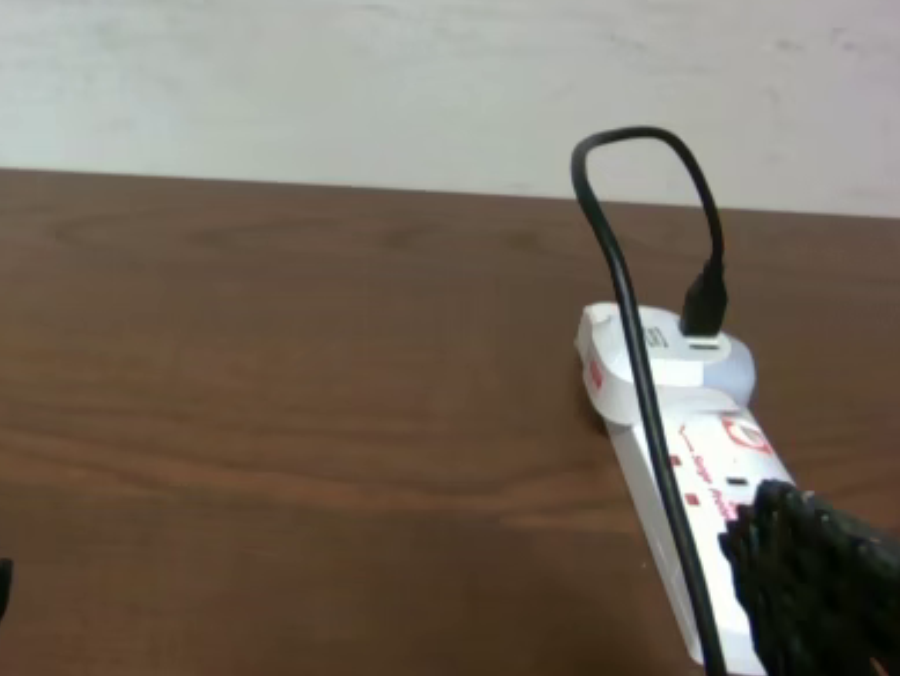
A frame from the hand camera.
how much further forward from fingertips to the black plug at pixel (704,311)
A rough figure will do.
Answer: 9 inches
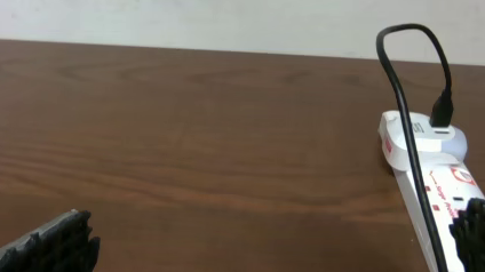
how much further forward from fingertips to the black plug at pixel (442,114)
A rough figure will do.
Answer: 9 inches
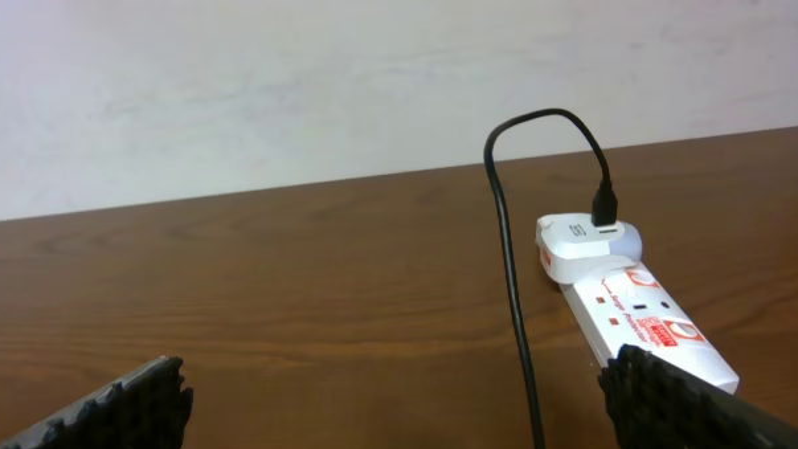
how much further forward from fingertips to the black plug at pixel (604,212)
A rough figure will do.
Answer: 9 inches
